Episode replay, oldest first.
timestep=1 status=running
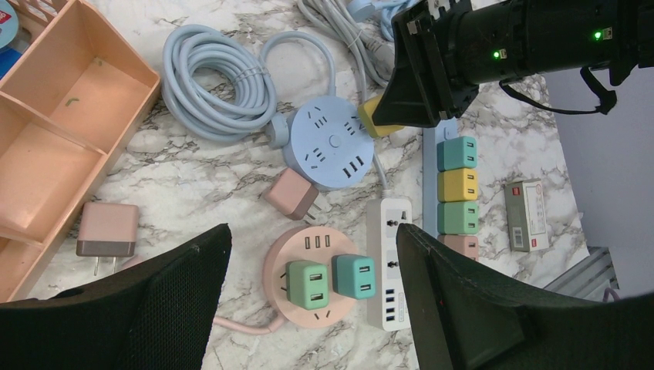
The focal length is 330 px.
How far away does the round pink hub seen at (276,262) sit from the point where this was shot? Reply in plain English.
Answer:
About 13.2 in.
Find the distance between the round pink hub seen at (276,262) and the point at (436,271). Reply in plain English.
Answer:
Approximately 10.1 in.
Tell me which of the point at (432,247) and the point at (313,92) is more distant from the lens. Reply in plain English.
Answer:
Farther: the point at (313,92)
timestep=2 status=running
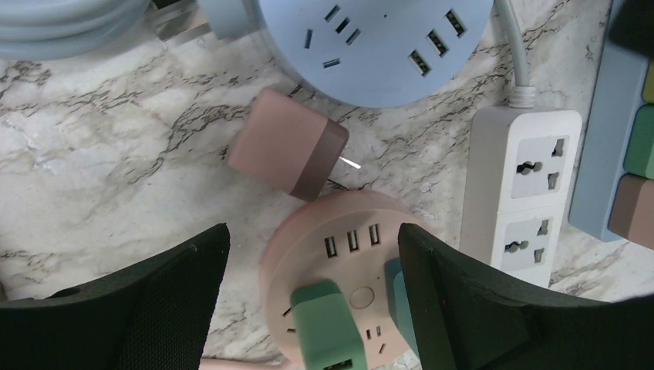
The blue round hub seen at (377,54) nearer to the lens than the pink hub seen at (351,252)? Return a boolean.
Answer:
true
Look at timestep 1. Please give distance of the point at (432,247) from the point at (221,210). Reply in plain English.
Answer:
approx 10.9 in
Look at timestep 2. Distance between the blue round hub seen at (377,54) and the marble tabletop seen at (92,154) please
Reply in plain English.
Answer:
That's roughly 5.5 in.
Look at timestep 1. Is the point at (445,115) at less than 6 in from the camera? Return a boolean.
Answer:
false
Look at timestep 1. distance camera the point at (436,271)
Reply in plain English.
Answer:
Looks like 3.9 in.
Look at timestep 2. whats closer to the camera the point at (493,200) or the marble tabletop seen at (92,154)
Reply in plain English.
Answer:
The marble tabletop seen at (92,154) is nearer.
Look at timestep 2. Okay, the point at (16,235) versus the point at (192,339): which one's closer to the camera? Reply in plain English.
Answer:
The point at (192,339), it seems.
